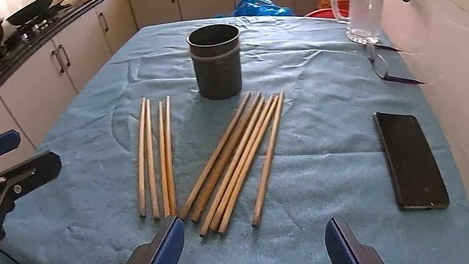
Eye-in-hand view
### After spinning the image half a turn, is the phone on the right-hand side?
no

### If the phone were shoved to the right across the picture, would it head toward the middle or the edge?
the edge

